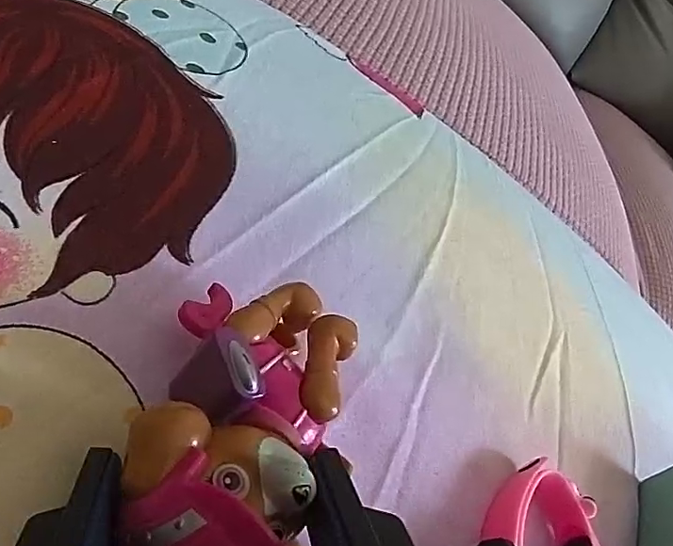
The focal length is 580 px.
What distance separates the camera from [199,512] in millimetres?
95

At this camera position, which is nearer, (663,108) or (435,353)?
(435,353)

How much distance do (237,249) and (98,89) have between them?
0.072m

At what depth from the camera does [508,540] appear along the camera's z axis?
152mm

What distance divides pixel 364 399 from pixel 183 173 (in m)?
0.087

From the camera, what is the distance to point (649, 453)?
25.3cm

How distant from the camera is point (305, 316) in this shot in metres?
0.139

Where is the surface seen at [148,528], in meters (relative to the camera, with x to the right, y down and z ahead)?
(-0.033, 0.047, 0.094)

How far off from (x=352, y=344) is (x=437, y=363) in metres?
0.061

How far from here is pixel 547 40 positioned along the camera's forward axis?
0.814m

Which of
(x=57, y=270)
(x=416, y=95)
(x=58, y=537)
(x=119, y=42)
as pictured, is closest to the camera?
(x=58, y=537)

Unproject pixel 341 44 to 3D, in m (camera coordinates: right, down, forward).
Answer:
(0.008, -0.135, 0.325)

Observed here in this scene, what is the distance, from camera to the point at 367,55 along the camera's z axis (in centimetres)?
33.3

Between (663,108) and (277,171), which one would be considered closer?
(277,171)

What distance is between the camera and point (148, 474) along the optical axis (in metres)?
0.098

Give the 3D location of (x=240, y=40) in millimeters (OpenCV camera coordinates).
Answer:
(-38, -103, 240)

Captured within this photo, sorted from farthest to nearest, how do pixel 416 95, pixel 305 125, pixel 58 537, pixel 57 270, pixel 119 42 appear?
1. pixel 416 95
2. pixel 305 125
3. pixel 119 42
4. pixel 57 270
5. pixel 58 537

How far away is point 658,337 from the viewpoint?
0.339 metres

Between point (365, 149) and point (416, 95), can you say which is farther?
point (416, 95)

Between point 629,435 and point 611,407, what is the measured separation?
1.8cm

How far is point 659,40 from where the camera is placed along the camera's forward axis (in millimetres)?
789

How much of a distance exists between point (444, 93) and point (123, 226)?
27.3cm

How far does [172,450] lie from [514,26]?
68.7 cm
